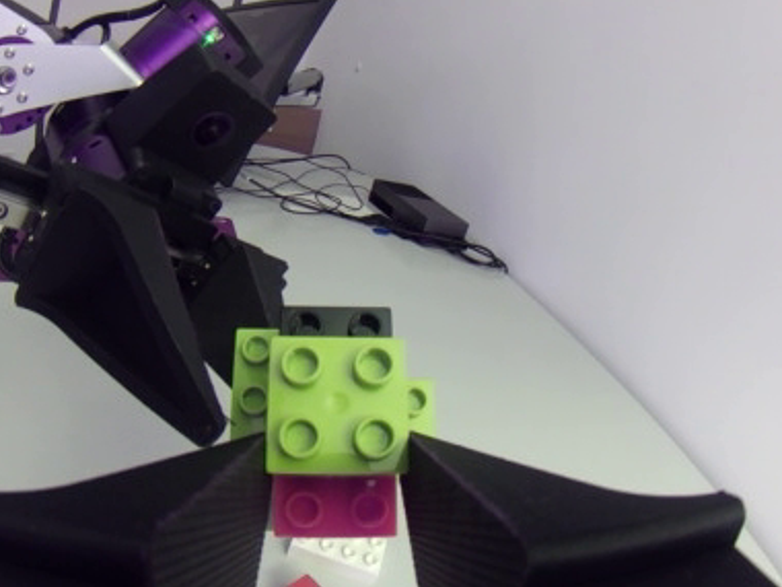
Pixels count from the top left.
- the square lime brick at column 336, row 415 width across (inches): 1.2
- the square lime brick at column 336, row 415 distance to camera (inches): 4.2
